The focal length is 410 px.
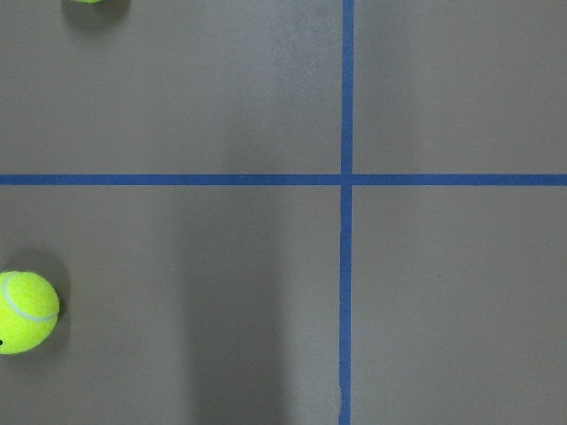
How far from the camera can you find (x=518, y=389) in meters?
0.351

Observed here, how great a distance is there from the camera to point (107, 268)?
1.247 ft

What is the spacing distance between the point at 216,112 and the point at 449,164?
21.6 cm

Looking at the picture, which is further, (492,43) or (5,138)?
(5,138)

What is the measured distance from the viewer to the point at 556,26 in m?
0.360

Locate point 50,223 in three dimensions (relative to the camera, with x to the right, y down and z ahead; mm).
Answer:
(-221, 12, 386)

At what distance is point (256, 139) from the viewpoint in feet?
1.231

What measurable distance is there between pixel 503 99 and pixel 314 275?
9.01 inches

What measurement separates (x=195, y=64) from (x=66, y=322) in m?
0.270

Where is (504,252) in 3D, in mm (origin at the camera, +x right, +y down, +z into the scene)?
(193, 36, 356)

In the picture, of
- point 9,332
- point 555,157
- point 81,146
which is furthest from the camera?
point 81,146

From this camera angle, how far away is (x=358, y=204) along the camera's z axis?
36.7cm

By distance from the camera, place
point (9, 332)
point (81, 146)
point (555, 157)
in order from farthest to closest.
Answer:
point (81, 146) > point (555, 157) > point (9, 332)

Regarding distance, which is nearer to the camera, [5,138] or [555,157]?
[555,157]

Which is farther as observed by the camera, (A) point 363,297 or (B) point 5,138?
(B) point 5,138

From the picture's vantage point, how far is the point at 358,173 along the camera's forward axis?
14.47 inches

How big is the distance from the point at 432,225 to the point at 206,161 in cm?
21.2

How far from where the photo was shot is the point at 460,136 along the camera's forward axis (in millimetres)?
362

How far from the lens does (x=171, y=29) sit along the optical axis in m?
0.385

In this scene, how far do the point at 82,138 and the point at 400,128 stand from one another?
0.296 metres

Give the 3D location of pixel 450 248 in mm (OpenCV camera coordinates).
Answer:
(147, 33, 359)

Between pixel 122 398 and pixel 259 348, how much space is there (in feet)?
0.443

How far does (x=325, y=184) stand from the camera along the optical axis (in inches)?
14.54
